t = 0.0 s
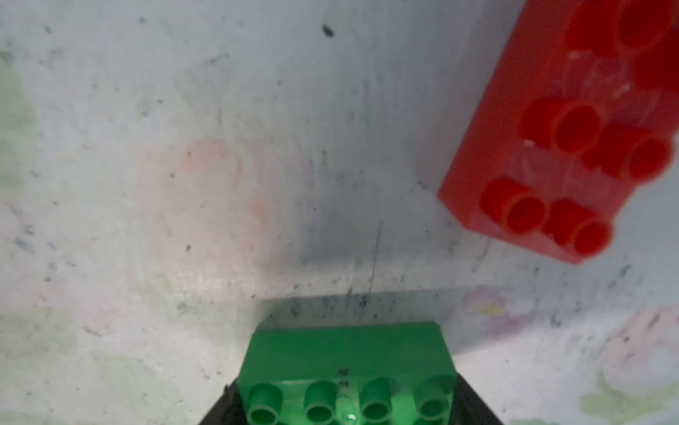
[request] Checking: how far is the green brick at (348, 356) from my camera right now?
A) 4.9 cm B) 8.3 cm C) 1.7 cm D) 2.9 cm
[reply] B)
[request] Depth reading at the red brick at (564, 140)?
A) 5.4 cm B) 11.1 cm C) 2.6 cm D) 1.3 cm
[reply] A)
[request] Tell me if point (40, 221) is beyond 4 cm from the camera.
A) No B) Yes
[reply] B)
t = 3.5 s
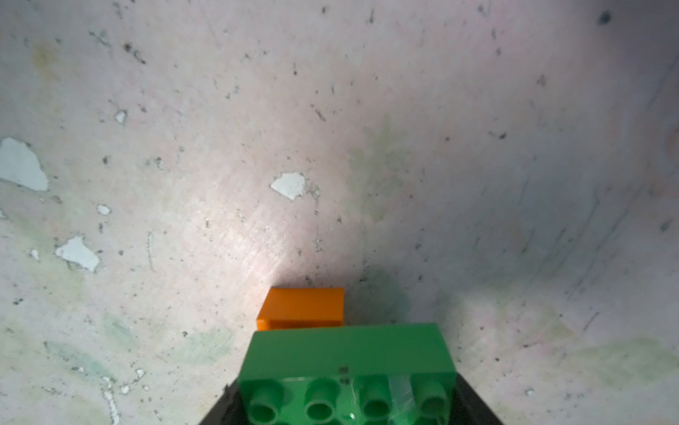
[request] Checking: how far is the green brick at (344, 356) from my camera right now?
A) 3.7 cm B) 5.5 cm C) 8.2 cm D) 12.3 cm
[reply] C)
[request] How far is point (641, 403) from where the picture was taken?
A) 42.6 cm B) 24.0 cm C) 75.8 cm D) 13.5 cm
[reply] D)
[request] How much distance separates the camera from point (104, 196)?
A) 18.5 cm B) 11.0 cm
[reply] B)
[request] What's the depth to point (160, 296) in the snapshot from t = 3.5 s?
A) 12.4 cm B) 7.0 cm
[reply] A)
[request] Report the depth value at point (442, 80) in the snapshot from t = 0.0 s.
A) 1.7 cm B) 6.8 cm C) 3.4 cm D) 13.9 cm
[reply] B)
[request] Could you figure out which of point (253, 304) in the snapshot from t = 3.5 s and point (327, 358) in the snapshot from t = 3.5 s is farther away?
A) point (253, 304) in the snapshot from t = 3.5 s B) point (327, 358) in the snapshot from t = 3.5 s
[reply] A)
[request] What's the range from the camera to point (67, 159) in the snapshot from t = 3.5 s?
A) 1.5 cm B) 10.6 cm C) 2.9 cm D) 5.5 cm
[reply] B)
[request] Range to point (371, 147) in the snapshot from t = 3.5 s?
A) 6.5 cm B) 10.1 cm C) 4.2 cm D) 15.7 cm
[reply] B)
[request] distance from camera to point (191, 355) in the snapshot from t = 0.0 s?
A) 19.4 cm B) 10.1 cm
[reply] B)
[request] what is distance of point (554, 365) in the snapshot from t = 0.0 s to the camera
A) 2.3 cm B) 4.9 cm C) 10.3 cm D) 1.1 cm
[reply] C)
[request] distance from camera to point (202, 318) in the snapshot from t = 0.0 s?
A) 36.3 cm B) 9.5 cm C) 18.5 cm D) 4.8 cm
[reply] B)
